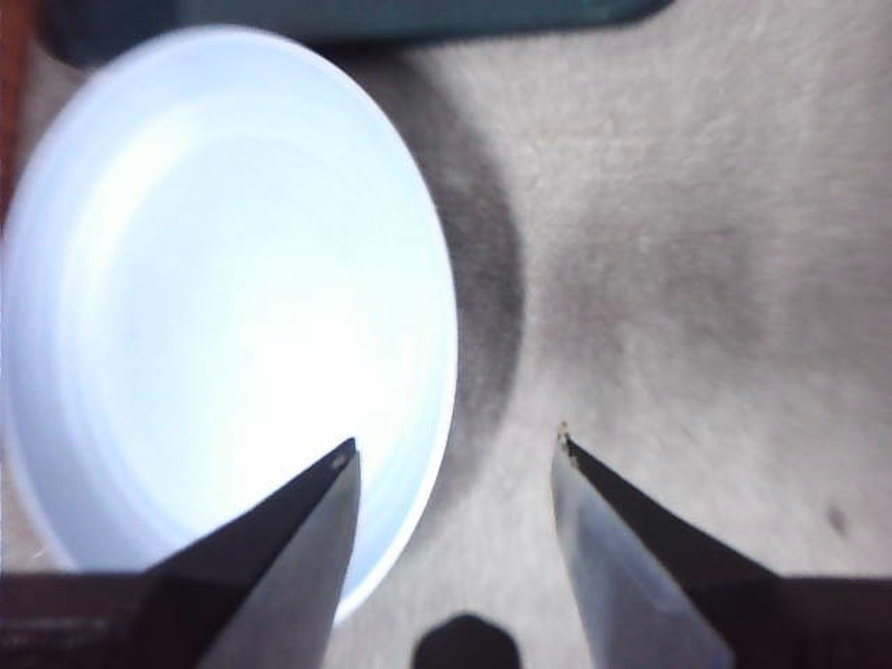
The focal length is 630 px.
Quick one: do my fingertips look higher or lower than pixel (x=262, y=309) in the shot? lower
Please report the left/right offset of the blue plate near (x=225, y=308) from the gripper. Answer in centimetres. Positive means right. -8.4
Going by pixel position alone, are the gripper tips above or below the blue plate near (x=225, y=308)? below
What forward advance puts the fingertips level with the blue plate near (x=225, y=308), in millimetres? 110
